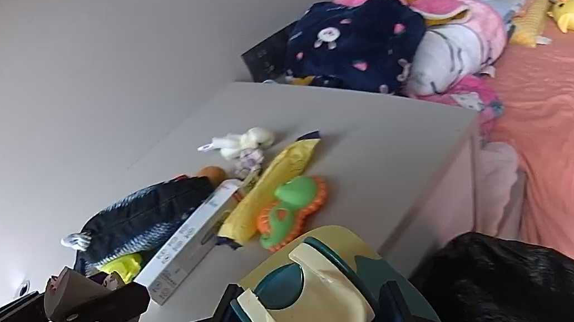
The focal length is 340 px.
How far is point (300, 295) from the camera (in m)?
0.093
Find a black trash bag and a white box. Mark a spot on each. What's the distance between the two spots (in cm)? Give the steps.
Black trash bag: pixel (523, 303), depth ≈ 31.5 cm
White box: pixel (193, 241), depth ≈ 30.5 cm
Gap in the image plane ≈ 35.4 cm
Depth gap = 31.5 - 30.5 = 1.0 cm
Total distance = sqrt(gap in the image plane^2 + depth gap^2) = sqrt(35.4^2 + 1.0^2) = 35.4 cm
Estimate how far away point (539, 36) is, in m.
0.876
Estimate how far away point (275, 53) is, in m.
0.679
